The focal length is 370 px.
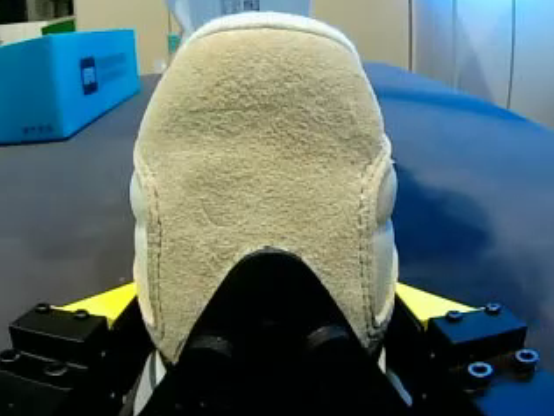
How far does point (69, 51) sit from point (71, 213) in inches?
11.63

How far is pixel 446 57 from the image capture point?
199.0 centimetres

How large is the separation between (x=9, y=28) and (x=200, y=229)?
17.260 feet

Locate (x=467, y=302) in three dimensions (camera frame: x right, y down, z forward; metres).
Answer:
(0.091, 0.049, 0.159)

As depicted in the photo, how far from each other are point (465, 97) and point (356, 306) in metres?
0.602

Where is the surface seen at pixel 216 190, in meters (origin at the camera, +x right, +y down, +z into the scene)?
(-0.014, -0.004, 0.088)

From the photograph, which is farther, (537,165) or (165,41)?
(165,41)

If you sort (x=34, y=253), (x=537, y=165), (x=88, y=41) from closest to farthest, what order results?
(x=34, y=253), (x=537, y=165), (x=88, y=41)

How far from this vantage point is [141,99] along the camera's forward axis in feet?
2.137

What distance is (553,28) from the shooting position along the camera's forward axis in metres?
1.862

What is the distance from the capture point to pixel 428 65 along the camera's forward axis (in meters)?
2.053

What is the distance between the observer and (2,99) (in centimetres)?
39.0

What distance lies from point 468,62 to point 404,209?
2382 mm

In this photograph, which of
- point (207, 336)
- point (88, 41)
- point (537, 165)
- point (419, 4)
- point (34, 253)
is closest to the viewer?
point (207, 336)

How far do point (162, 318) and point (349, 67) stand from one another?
0.267 ft

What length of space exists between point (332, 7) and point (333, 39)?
7.308 feet

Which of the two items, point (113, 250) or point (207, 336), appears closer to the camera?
point (207, 336)

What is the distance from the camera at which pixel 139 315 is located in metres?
0.100

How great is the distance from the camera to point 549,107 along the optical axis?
7.088ft

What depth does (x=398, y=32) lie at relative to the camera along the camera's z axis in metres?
1.978

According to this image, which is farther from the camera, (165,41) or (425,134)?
(165,41)

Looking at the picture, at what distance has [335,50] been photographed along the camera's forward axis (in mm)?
92

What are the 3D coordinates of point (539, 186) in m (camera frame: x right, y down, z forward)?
(0.220, -0.008, 0.255)
